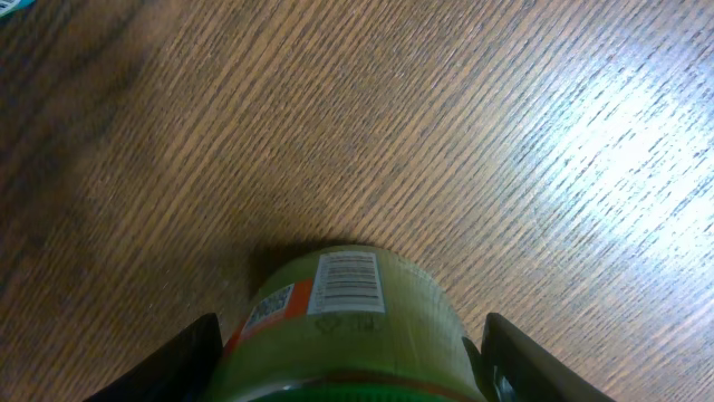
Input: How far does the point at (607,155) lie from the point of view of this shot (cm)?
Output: 10.7 centimeters
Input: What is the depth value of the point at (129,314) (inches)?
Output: 4.6 inches
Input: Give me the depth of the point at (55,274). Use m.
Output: 0.114 meters
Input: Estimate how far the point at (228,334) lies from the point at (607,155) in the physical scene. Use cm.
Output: 13.1 centimeters
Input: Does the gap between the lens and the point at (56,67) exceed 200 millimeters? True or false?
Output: false
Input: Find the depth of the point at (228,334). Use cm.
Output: 11.9 centimeters
